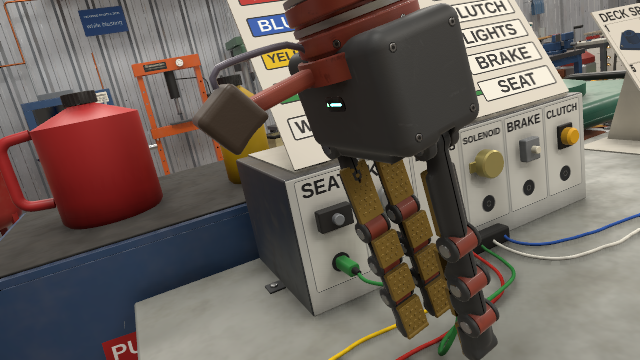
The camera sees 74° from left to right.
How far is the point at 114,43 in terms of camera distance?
454.7 centimetres

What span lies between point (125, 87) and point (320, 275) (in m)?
4.825

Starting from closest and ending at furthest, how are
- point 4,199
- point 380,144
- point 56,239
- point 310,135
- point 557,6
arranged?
1. point 380,144
2. point 310,135
3. point 56,239
4. point 4,199
5. point 557,6

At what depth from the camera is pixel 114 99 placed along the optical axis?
4631mm

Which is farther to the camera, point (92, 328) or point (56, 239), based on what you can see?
point (56, 239)

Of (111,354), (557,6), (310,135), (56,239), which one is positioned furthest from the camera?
(557,6)

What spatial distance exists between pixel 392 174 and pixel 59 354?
1.871 ft

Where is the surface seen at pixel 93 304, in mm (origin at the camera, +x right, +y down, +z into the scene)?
(-318, 175, 598)

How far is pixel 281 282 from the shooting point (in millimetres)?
563

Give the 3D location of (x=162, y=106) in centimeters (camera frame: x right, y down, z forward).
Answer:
(-178.7, -83.4, 483.8)

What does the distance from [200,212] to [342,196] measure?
0.961 feet

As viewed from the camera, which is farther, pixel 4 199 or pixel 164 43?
pixel 164 43

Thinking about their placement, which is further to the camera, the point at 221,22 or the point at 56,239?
the point at 221,22

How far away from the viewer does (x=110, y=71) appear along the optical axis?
4549 millimetres

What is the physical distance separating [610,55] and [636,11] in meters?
6.622

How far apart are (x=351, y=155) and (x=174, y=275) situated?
0.491m

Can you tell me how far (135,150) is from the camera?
721 mm

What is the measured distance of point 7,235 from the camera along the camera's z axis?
0.766 metres

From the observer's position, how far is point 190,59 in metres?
4.424

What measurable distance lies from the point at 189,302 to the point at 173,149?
15.356ft

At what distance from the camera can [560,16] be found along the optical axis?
7.257 meters

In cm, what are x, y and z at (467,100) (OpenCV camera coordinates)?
(6.8, -3.7, 19.6)

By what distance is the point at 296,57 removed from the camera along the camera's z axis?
23.6 cm
